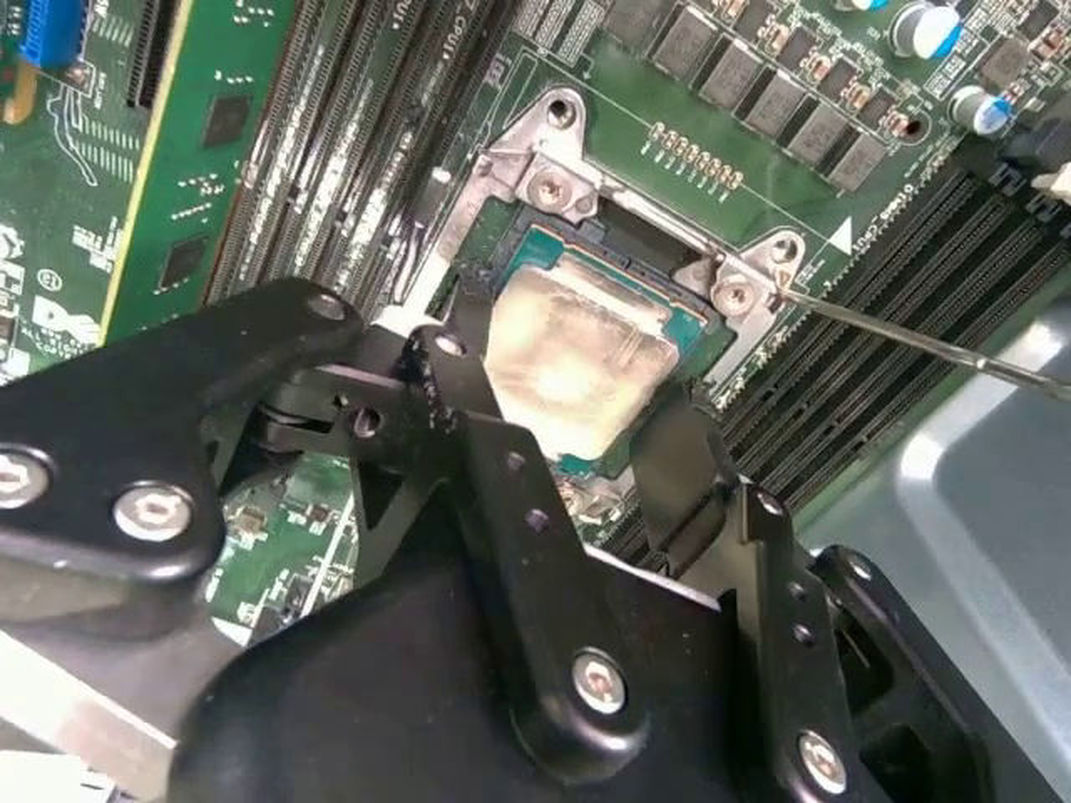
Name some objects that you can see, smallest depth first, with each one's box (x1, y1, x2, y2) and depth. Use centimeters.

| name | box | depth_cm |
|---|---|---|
| silver blue capacitor | [890, 0, 962, 60] | 11.2 |
| black memory slot | [126, 0, 181, 110] | 11.3 |
| silver blue capacitor | [949, 85, 1014, 137] | 12.0 |
| green motherboard | [0, 0, 1071, 642] | 13.0 |
| black memory slot | [723, 147, 1071, 510] | 14.2 |

